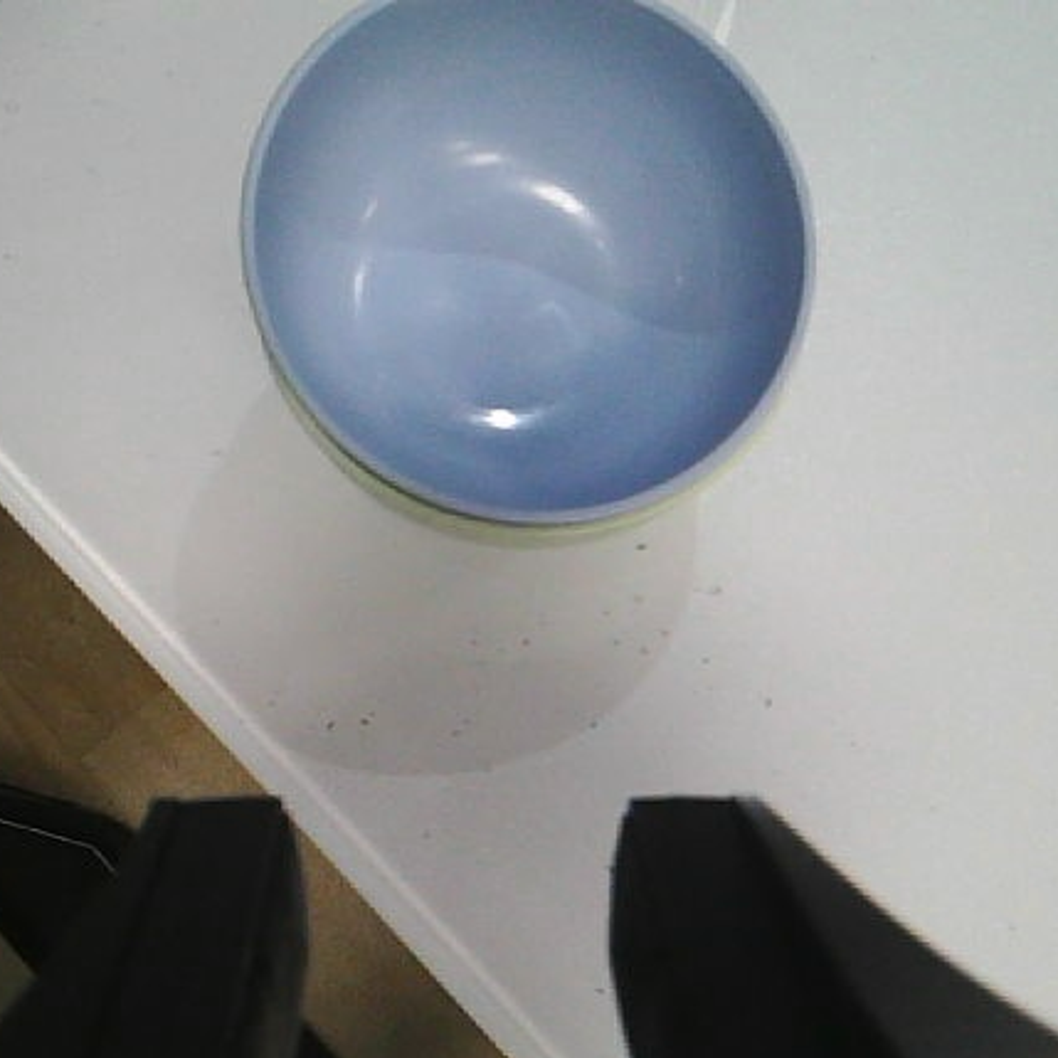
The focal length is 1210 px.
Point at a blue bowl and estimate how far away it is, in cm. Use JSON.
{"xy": [526, 233], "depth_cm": 33.8}
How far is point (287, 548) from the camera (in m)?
0.338
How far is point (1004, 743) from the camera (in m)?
0.320
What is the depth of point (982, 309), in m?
0.362
